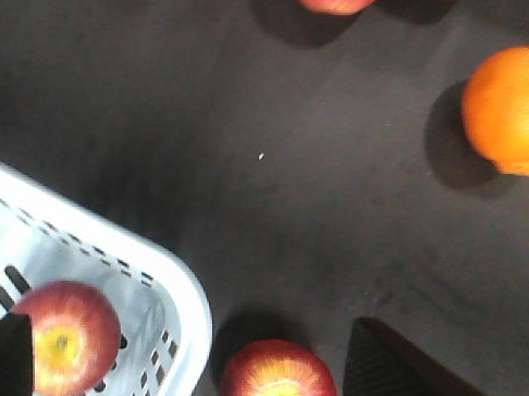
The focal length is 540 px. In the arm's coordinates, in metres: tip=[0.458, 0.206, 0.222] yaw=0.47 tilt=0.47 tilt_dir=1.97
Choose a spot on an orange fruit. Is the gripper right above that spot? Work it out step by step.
Orange fruit: pixel (503, 97)
Going straight down, the gripper lands at: (178, 308)
Offset right in the image ~ 0.231 m
Offset up in the image ~ 0.150 m
Image right, in the arm's axes = (cos(yaw), sin(yaw)) = (cos(0.47), sin(0.47)) = (0.892, 0.453)
Image up, in the arm's axes = (-sin(yaw), cos(yaw)) = (-0.453, 0.892)
Move = offset right * image right + offset up * image up = 0.231 * (0.892, 0.453) + 0.150 * (-0.453, 0.892) = (0.138, 0.238) m
New position = tip + move = (0.458, 0.206) + (0.138, 0.238) = (0.596, 0.444) m
Length of the move = sqrt(0.138**2 + 0.238**2) = 0.275 m
Lined up (within 0.02 m)? 0.275 >= 0.02, so no
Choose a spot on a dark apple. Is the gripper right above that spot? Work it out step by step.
Dark apple: pixel (278, 395)
Going straight down, the gripper lands at: (178, 308)
Offset right in the image ~ 0.068 m
Offset up in the image ~ -0.059 m
Image right, in the arm's axes = (cos(yaw), sin(yaw)) = (cos(0.47), sin(0.47)) = (0.892, 0.453)
Image up, in the arm's axes = (-sin(yaw), cos(yaw)) = (-0.453, 0.892)
Move = offset right * image right + offset up * image up = 0.068 * (0.892, 0.453) + (-0.059) * (-0.453, 0.892) = (0.087, -0.022) m
New position = tip + move = (0.458, 0.206) + (0.087, -0.022) = (0.545, 0.184) m
Length of the move = sqrt(0.087**2 + (-0.022)**2) = 0.090 m
Lined up (within 0.02 m)? 0.090 >= 0.02, so no
